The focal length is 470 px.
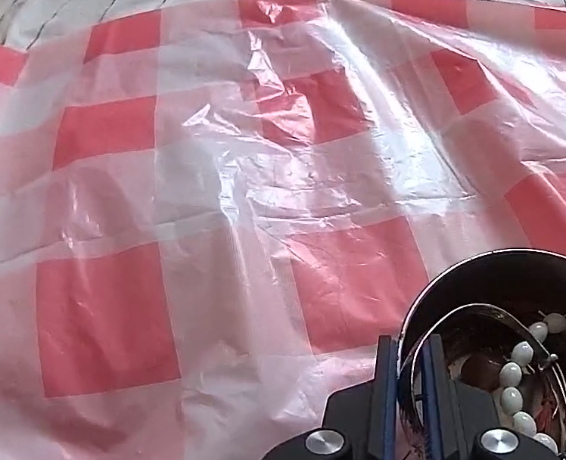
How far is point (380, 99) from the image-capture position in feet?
0.831

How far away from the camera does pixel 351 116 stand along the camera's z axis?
24.5cm

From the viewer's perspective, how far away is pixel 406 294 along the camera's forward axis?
0.184 meters

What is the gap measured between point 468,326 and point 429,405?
0.072 metres

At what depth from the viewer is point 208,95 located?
0.816 ft

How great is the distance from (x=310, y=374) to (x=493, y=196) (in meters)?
0.129

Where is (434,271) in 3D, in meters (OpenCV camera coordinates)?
(0.064, 0.018, 0.190)

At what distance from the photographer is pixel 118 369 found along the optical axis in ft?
0.529

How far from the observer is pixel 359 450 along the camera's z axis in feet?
0.256

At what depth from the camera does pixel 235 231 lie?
189 mm

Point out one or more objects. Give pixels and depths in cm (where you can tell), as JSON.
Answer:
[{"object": "red-checked plastic sheet", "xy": [104, 210], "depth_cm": 19.5}, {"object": "white bead bracelet", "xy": [516, 396]}, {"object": "thin silver bangle", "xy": [467, 314]}]

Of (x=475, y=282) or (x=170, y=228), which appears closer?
(x=475, y=282)

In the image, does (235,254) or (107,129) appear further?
(107,129)

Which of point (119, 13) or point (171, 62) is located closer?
point (171, 62)

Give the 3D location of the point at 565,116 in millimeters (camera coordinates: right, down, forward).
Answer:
(170, -72, 242)

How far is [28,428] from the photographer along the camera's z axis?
0.477 feet

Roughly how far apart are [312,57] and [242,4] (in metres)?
0.082

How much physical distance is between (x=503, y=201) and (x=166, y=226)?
15.8cm
